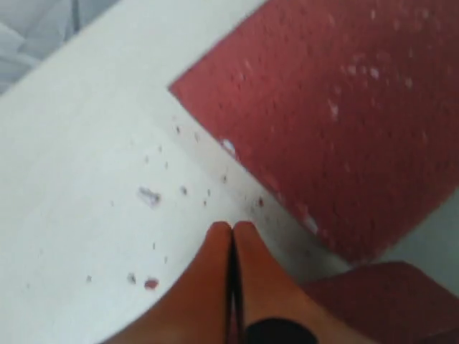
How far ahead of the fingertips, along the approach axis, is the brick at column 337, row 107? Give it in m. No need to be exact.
0.05 meters
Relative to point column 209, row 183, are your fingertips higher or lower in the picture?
Lower
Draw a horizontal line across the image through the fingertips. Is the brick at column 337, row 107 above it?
Yes
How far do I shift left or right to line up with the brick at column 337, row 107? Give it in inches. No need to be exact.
Right by 2 inches
